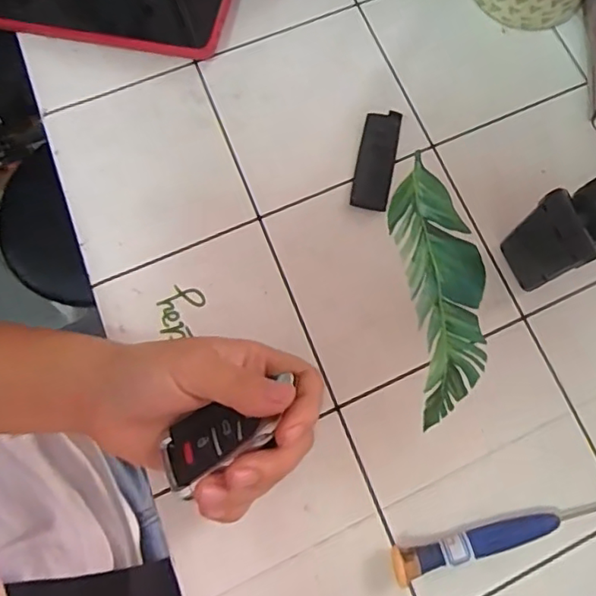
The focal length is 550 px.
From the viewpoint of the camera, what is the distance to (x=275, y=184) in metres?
0.341

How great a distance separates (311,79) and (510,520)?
0.286 meters

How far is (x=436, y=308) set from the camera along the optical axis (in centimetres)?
32.4

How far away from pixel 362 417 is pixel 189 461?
0.095 meters

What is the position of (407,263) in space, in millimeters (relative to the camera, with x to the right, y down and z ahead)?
(67, -23, 329)

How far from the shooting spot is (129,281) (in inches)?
13.50

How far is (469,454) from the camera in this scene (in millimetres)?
312

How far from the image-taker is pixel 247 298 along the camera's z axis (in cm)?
33.6

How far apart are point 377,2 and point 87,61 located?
0.203 metres

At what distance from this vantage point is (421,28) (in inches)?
13.81

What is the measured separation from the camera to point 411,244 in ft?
1.085

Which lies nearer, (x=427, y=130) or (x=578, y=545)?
(x=578, y=545)

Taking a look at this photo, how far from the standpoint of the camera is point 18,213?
0.927m

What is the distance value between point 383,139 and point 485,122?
71 millimetres

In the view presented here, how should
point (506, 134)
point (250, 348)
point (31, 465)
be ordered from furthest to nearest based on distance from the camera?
point (31, 465) > point (506, 134) > point (250, 348)

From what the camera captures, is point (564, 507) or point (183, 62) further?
point (183, 62)

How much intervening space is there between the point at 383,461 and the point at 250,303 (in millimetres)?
115

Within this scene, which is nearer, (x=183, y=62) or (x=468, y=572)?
(x=468, y=572)

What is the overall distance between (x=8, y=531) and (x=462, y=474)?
28.6 centimetres

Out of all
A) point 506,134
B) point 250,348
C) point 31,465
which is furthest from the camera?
point 31,465

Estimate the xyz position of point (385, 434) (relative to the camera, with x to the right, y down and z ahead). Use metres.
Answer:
(0.050, 0.072, 0.318)

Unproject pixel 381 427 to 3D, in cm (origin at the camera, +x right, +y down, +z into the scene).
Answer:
(4.8, 6.8, 31.9)

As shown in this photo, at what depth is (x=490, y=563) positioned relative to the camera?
0.995ft
